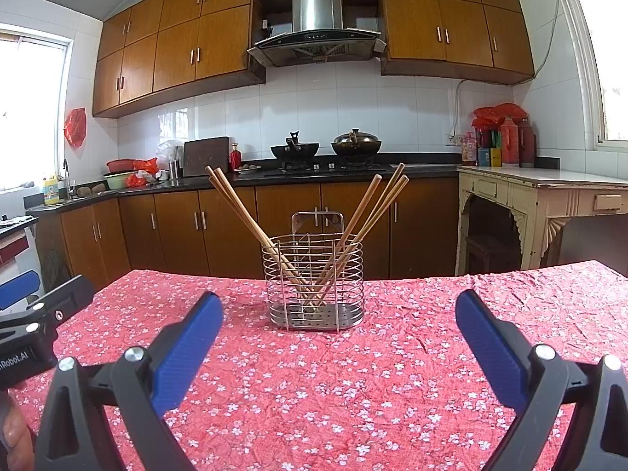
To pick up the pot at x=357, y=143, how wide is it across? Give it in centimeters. Approximately 17.8 centimeters.
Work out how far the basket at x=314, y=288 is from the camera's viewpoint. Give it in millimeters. Approximately 419 millimeters.
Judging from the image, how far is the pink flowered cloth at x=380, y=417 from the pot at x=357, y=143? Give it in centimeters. Approximately 154.3 centimeters.
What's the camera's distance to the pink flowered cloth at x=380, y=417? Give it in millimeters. Approximately 225 millimeters.
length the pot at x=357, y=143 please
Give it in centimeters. Approximately 30.0 centimeters.
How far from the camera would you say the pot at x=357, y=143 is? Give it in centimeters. Approximately 163.4 centimeters.
